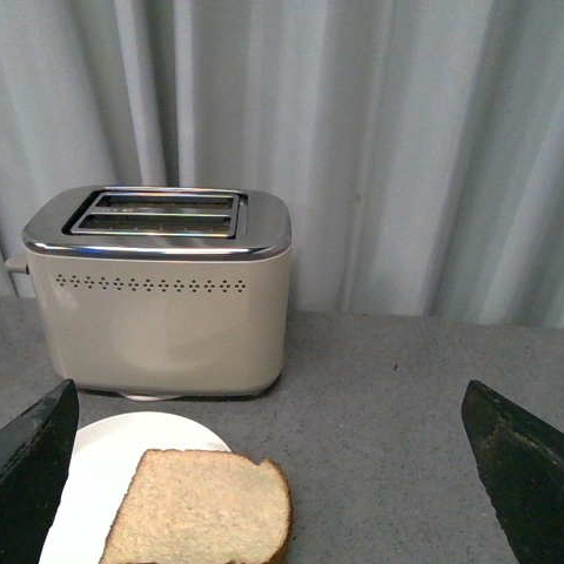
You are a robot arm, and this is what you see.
Q: As seen in the frame, should the toaster be carried up or down to reach the bread?
A: down
Q: Is the toaster too wide for gripper fingers that max out at 20 in? Answer yes or no.
A: no
Q: Which way, right or left, should the toaster be shifted to be centred horizontally in the image?
A: right
